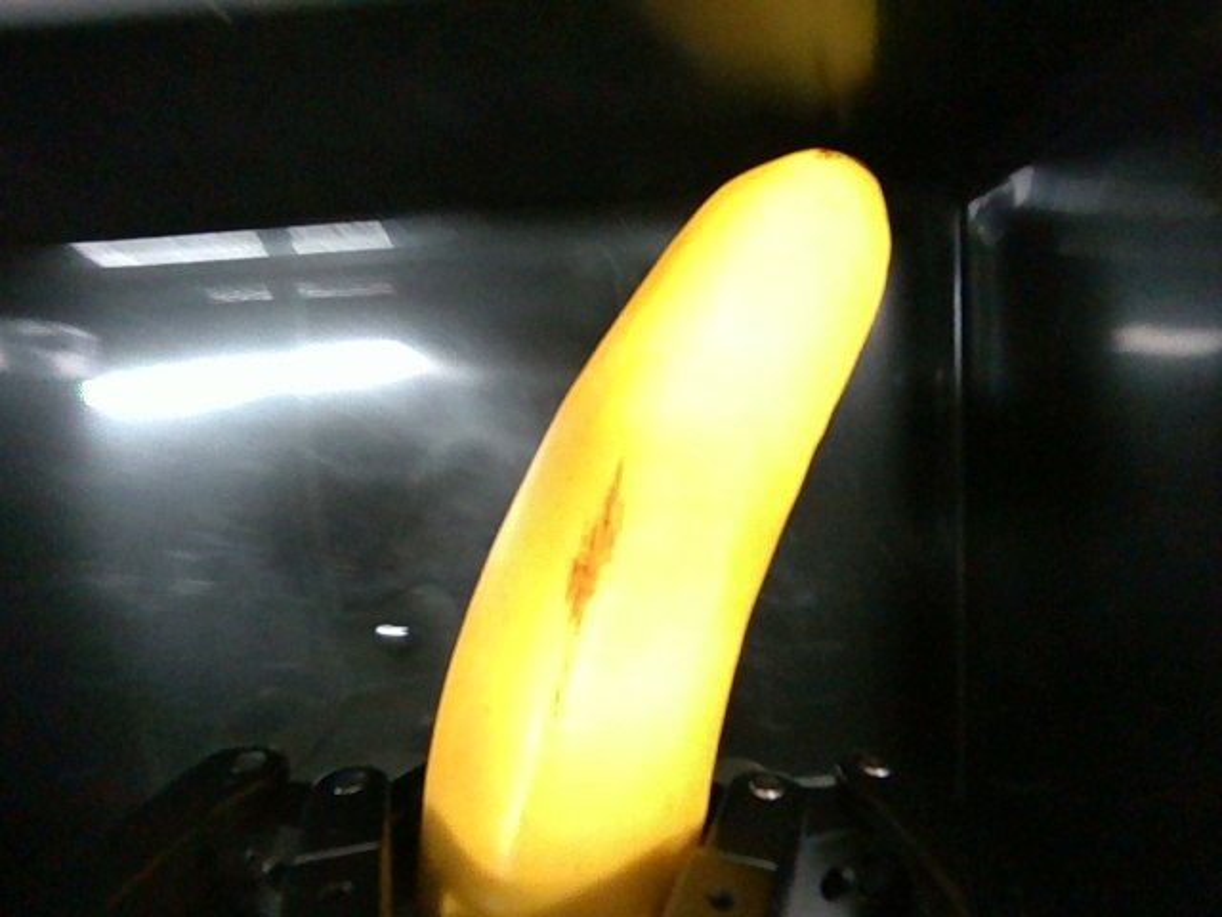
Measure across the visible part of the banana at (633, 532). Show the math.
Actual span ≈ 4.0 cm
Opposite edges: (517, 493), (765, 577)
Span in the image = √((765 - 517)² + (577 - 493)²) = 262 px
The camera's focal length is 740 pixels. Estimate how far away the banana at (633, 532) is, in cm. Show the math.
Distance from the camera = focal length × actual span / span in the image = 740 × 4.0 / 262 = 11.3 cm
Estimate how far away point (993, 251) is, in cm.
17.3
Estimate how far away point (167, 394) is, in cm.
19.7
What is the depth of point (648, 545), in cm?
10.4
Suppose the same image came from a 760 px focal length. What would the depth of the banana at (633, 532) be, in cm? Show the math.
Distance from the camera = focal length × actual span / span in the image = 760 × 4.0 / 262 = 11.6 cm
